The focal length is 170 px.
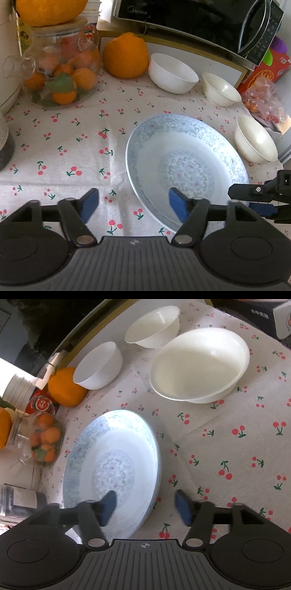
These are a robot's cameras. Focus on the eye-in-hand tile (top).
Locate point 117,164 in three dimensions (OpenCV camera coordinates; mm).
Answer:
(-33, 23, 194)

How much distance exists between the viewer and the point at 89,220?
14.6 cm

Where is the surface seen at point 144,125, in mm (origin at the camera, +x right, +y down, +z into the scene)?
(-1, -25, 209)

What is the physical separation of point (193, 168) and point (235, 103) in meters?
0.307

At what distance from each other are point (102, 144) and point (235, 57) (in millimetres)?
523

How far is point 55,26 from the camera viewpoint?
0.142m

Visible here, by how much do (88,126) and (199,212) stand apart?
7.19 inches

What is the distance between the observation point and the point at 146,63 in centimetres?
30.4

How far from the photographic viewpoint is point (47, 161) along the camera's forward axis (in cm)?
17.0

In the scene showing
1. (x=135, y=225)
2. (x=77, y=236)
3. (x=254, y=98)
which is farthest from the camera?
(x=254, y=98)

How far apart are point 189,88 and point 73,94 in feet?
0.725

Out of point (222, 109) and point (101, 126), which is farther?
point (222, 109)

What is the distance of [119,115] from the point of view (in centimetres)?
24.7

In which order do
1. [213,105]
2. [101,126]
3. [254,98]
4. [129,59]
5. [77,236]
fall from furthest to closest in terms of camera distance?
1. [254,98]
2. [213,105]
3. [129,59]
4. [101,126]
5. [77,236]

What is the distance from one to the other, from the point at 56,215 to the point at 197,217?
76 millimetres

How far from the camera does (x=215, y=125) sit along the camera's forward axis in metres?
0.306

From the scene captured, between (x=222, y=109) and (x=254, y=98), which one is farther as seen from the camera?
(x=254, y=98)

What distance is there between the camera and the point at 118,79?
12.32 inches

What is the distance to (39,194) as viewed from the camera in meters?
0.145

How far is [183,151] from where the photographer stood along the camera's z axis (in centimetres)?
23.2

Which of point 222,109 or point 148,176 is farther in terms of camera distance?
point 222,109

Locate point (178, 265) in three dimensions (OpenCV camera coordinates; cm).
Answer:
(1.2, 4.0, 4.4)

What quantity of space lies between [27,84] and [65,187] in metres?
0.169
